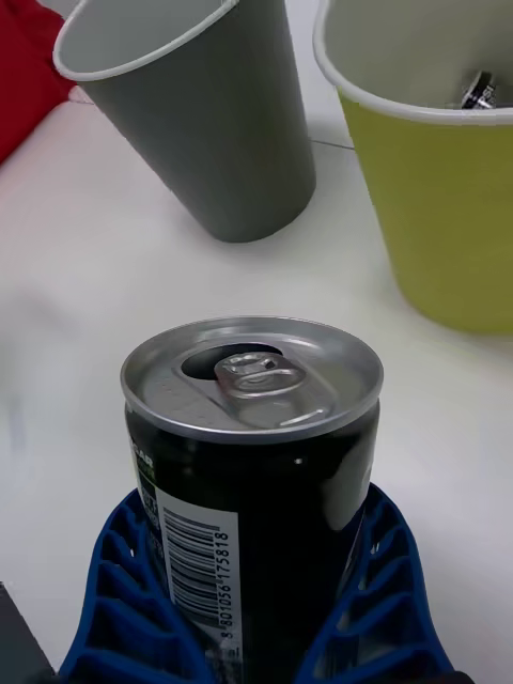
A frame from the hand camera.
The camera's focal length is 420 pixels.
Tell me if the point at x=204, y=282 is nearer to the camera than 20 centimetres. no
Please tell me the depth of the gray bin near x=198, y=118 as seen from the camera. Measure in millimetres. approx. 341 millimetres
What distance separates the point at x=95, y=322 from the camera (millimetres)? approx. 517 millimetres
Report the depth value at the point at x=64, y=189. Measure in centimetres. approx. 69.0 centimetres
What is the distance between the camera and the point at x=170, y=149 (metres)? approx. 0.372 metres
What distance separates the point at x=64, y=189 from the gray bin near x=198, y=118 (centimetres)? approx. 44.4 centimetres
